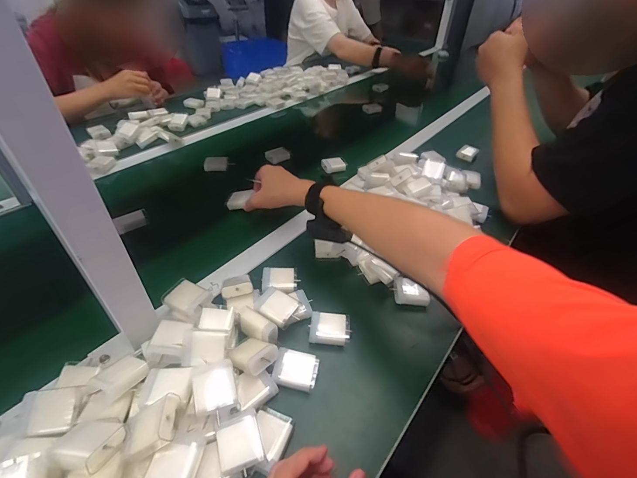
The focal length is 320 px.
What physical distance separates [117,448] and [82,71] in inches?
41.51

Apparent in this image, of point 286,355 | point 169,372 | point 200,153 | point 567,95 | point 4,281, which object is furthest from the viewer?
point 200,153

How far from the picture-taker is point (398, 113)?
6.643 ft

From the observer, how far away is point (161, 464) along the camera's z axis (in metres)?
0.366

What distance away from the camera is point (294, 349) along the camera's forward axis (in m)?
0.411

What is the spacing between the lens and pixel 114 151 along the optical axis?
2.479 ft

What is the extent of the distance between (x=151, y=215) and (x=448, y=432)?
45.54 inches

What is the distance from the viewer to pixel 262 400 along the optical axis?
0.351 metres

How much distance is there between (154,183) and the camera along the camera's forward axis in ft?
3.594

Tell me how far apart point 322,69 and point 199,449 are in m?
1.300

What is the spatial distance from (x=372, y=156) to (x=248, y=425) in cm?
181.3

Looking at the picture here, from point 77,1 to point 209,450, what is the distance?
3.727ft

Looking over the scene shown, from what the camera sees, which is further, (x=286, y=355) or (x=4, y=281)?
(x=4, y=281)

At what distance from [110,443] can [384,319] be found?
1.191 feet

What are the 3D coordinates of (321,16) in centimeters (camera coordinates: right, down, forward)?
(1.4, -94.7, 137.3)

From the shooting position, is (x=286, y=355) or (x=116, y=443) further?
(x=286, y=355)

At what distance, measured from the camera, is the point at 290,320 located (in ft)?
1.380

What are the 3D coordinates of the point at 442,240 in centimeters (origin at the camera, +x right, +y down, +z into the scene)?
(12.6, 0.1, 32.8)

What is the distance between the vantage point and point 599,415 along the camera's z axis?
8.10 inches

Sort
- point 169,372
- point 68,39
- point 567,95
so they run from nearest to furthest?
point 169,372 → point 567,95 → point 68,39

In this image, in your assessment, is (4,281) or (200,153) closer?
(4,281)

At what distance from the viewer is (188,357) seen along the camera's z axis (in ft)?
1.181

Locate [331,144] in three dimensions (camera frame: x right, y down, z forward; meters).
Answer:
(0.076, -0.540, 1.841)
